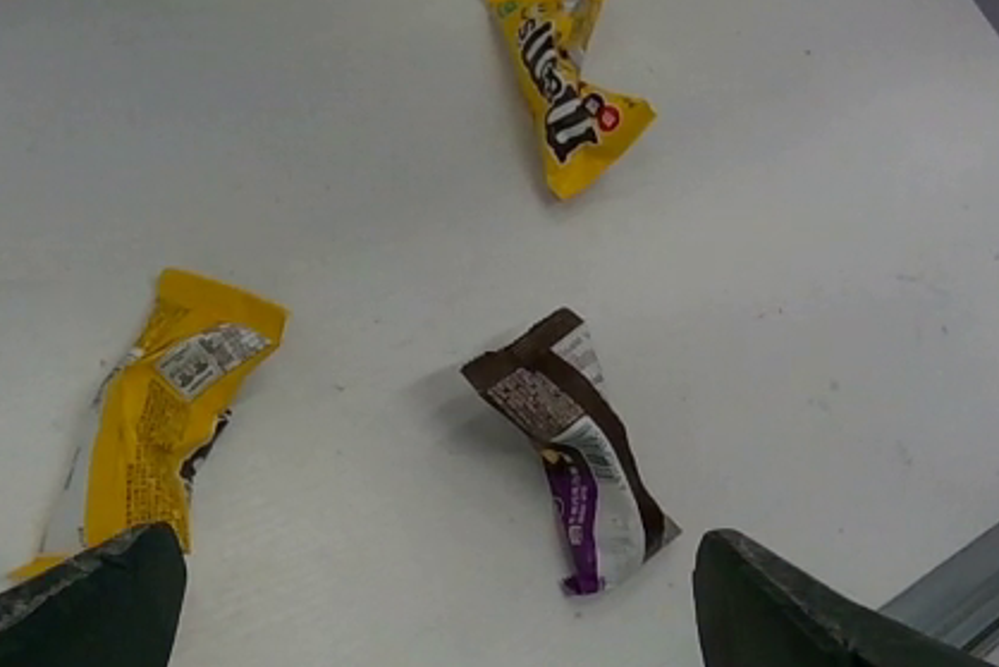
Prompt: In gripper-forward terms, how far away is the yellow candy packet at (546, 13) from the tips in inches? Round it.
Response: 15

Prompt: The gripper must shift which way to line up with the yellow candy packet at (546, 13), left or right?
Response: right

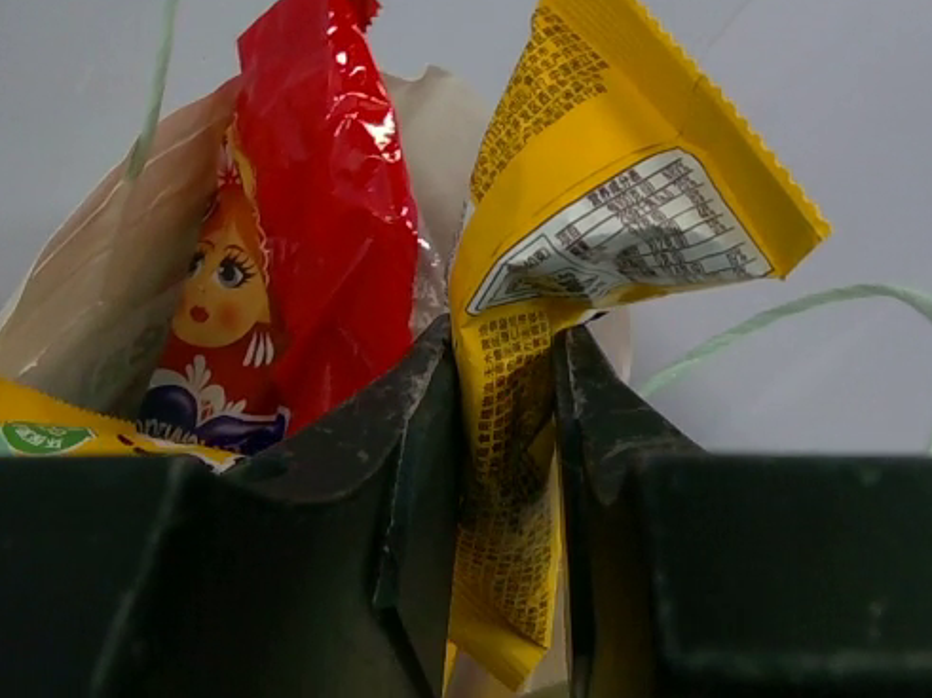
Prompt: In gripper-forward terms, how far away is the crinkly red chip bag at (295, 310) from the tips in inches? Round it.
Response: 1

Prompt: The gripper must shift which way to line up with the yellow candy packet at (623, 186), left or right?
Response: right

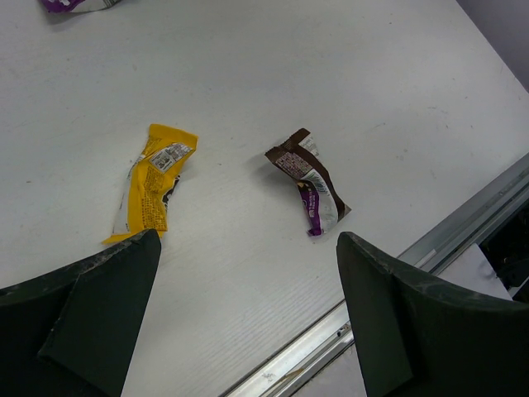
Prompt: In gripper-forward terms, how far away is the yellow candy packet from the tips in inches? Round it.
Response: 5

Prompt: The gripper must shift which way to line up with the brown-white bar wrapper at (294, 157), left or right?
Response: right

